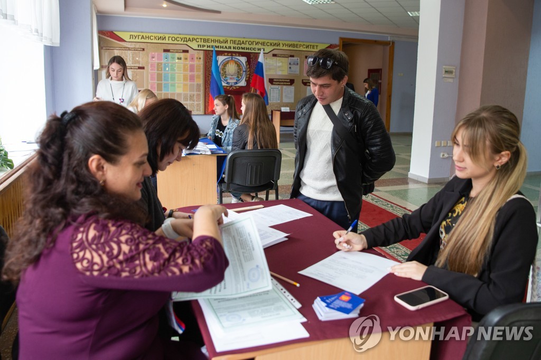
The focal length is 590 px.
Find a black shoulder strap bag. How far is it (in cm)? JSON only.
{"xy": [352, 139], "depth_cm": 270.6}
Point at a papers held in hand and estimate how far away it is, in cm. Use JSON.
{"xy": [240, 263], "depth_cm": 163.7}
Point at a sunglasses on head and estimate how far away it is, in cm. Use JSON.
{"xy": [321, 62], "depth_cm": 260.5}
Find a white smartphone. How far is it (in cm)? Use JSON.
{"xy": [421, 297], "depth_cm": 162.0}
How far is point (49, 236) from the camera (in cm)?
137.0
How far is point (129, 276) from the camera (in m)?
1.333
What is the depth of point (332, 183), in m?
2.733
